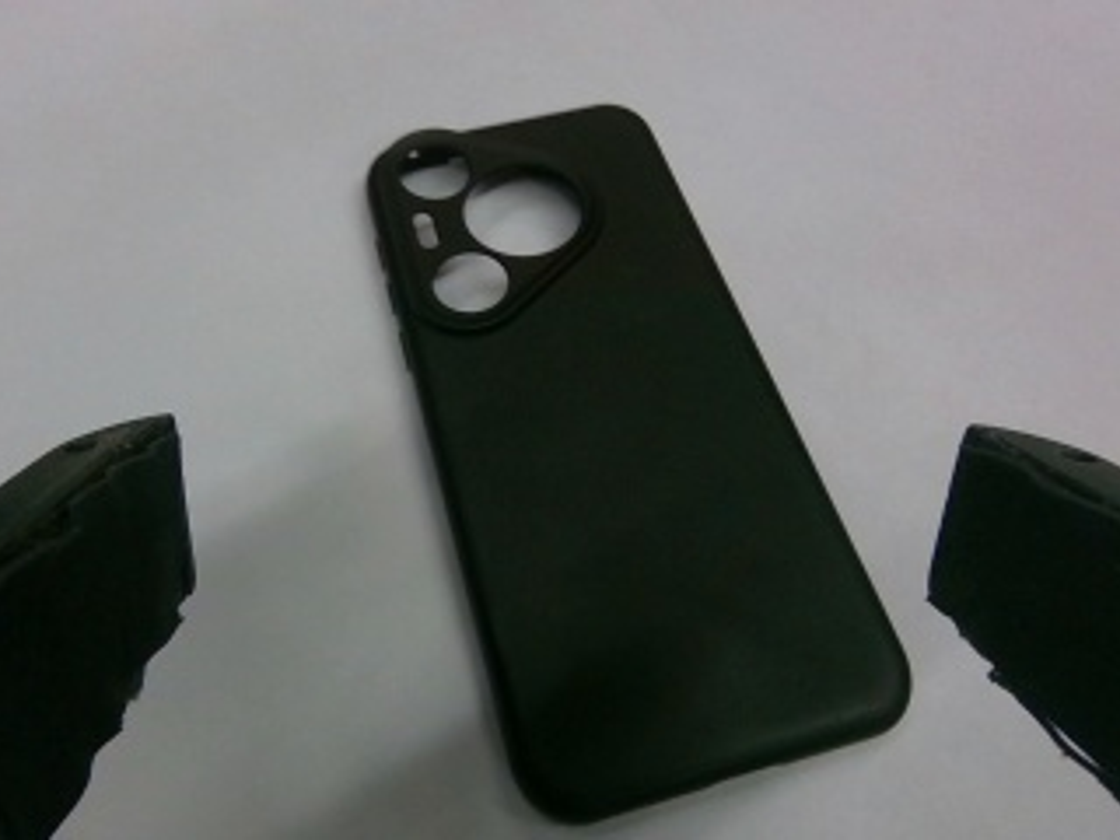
Input: open gripper how much for the black phone case @ (694, 652), in m? Tell me briefly.
Output: Probably around 0.074 meters.
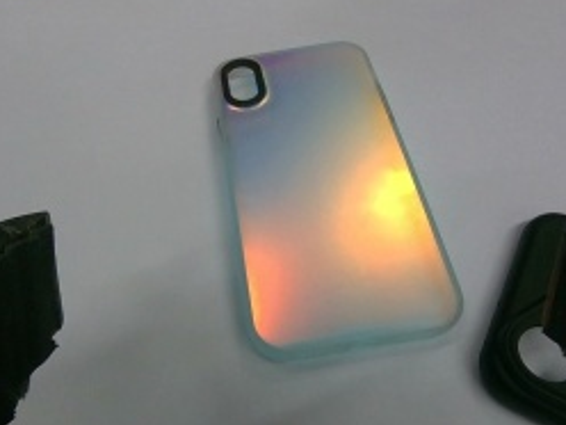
Input: open gripper how much for the iridescent case @ (348, 277), in m? Tell me briefly.
Output: Probably around 0.074 meters.
